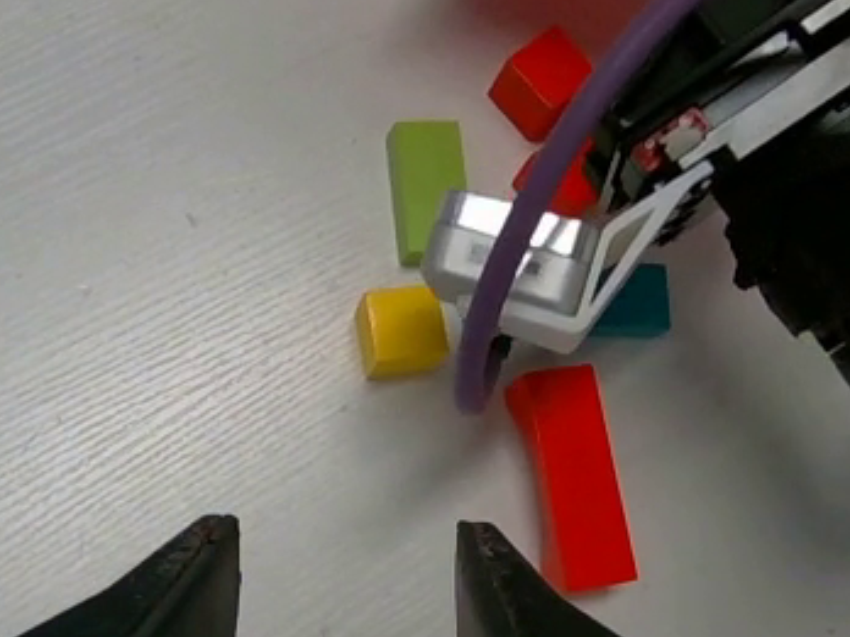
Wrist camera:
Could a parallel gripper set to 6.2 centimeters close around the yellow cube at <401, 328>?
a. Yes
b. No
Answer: a
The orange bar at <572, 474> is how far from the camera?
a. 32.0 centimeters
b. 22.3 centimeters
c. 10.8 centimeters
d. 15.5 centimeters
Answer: a
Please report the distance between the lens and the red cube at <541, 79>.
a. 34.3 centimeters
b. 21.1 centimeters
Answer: a
